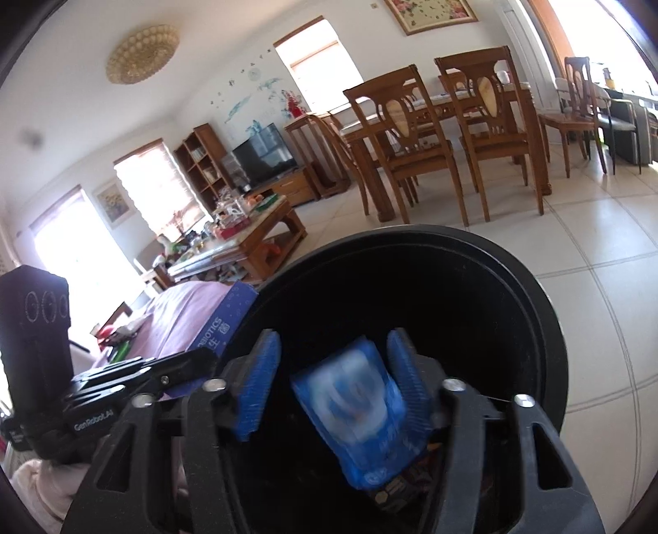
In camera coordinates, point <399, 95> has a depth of 1065 mm.
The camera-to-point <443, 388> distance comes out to 73 mm.
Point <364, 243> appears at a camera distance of 250 mm.
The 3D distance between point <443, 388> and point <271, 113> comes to 4045 mm.
